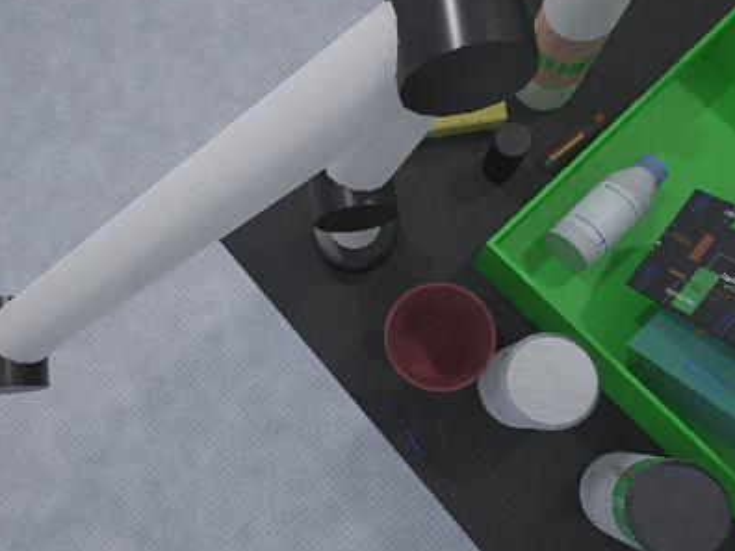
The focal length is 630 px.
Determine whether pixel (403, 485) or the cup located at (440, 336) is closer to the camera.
the cup located at (440, 336)
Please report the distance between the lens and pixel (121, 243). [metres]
approx. 0.372 m
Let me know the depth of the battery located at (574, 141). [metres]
approx. 0.624 m
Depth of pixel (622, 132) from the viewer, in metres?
approx. 0.642 m
